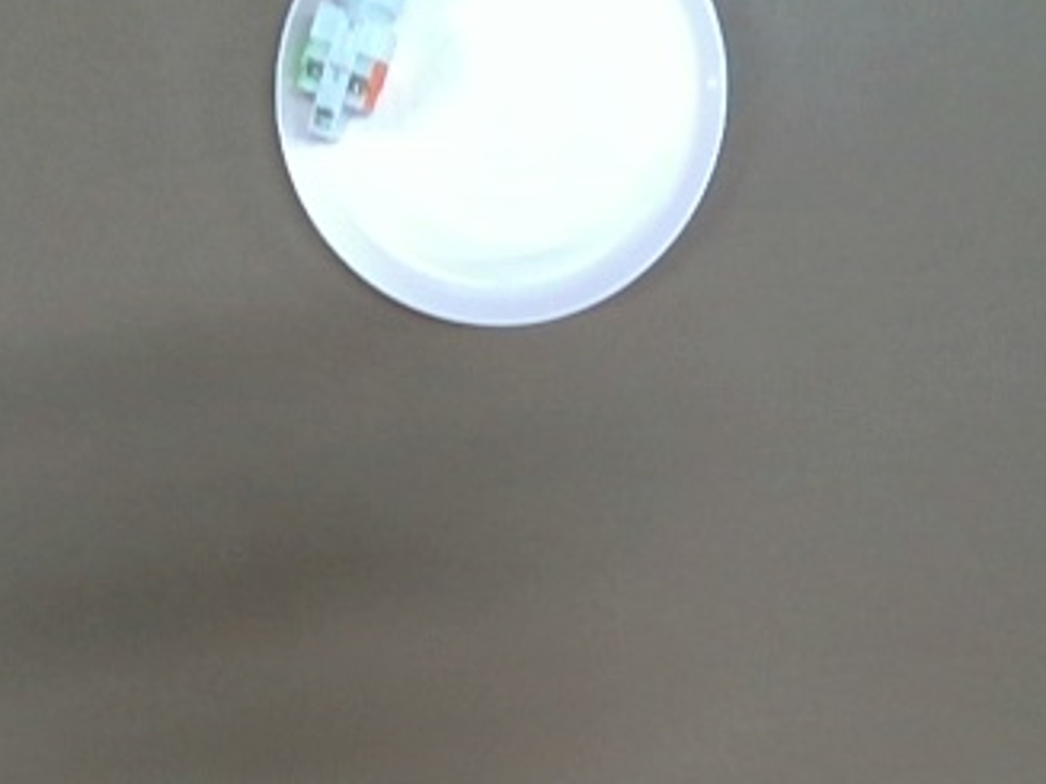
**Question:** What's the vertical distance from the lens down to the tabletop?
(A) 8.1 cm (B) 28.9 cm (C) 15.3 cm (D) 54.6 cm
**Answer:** (D)

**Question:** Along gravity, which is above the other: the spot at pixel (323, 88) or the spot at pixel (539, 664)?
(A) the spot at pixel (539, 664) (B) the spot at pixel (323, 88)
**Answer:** (B)

